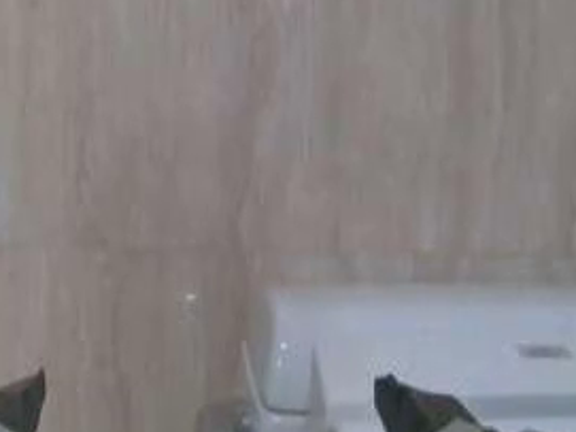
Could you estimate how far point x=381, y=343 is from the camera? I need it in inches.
23.8
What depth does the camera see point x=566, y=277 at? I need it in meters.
0.881
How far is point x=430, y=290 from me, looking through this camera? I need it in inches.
29.8
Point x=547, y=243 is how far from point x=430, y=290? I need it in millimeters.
195
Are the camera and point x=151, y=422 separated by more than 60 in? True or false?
false
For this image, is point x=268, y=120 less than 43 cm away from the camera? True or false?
false
